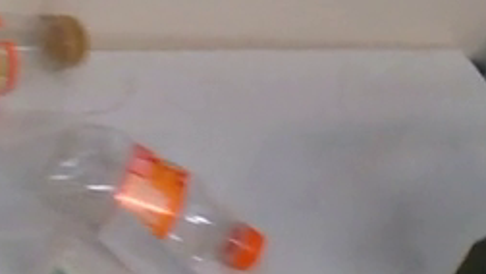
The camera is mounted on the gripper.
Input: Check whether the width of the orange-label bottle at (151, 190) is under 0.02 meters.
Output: No
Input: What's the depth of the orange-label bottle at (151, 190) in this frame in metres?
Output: Approx. 0.483 meters
